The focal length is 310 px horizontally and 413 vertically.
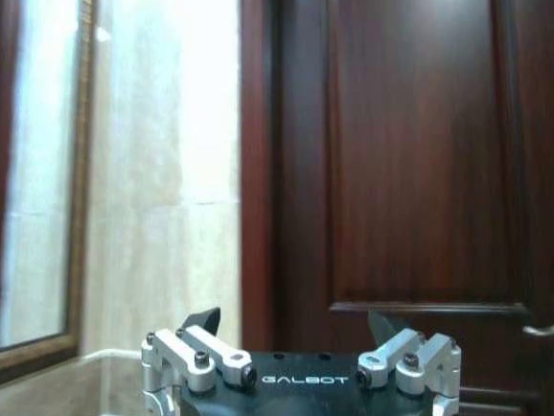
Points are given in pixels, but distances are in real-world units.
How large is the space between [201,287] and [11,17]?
2.844 feet

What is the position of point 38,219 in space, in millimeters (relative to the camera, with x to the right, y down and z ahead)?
(-667, 25, 881)

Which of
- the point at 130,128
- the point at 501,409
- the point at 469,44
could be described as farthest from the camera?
the point at 130,128

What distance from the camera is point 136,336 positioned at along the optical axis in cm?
77.2

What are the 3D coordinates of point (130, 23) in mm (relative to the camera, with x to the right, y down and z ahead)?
(-408, -387, 884)

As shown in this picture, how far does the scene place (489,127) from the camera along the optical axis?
0.712m

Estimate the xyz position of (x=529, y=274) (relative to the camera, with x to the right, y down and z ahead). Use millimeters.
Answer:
(544, 108, 666)

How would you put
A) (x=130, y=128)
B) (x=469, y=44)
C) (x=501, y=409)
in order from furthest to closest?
(x=130, y=128), (x=469, y=44), (x=501, y=409)

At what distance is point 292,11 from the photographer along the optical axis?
34.03 inches

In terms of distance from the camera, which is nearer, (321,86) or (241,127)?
(241,127)

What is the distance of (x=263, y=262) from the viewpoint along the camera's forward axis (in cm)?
70.2

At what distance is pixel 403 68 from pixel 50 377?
94.0 cm

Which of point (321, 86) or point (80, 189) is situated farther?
point (321, 86)

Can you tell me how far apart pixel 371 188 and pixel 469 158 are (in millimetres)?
222

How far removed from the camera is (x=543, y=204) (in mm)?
671

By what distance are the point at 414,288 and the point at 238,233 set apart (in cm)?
42.1

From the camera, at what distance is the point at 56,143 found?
2.950 ft

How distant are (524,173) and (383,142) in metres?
0.303

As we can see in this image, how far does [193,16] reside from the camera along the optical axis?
0.838m

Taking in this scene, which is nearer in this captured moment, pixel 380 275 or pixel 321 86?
pixel 380 275

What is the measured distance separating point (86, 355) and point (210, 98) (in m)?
0.550

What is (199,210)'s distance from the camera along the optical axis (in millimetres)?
773

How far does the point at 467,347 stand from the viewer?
670 mm
